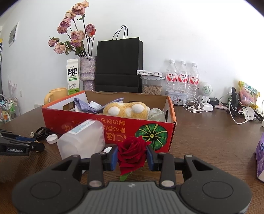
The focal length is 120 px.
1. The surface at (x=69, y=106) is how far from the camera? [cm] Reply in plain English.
In camera coordinates, the surface at (x=69, y=106) has a depth of 37.5 cm.
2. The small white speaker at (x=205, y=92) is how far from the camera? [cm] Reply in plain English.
In camera coordinates, the small white speaker at (x=205, y=92) has a depth of 56.6 cm.
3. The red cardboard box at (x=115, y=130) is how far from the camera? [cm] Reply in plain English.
In camera coordinates, the red cardboard box at (x=115, y=130) has a depth of 23.0 cm.
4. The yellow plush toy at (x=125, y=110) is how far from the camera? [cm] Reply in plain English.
In camera coordinates, the yellow plush toy at (x=125, y=110) has a depth of 25.5 cm.
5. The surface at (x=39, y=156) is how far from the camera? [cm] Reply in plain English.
In camera coordinates, the surface at (x=39, y=156) has a depth of 19.4 cm.
